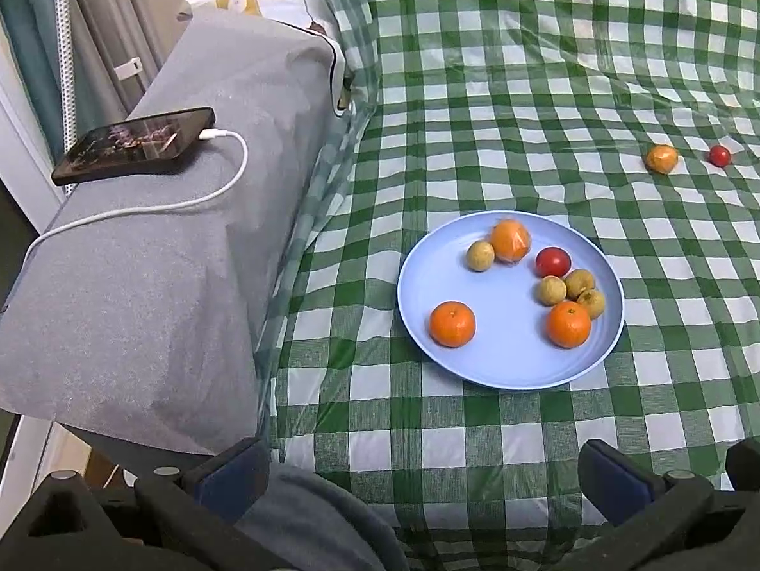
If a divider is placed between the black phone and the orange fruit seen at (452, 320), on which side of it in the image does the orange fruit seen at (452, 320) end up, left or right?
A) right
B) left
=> A)
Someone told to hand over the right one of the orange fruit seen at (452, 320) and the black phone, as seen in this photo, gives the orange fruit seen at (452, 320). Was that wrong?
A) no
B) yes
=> A)
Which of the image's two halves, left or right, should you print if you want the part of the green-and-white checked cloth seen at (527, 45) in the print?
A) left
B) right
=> B)
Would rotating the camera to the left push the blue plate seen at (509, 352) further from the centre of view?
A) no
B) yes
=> B)
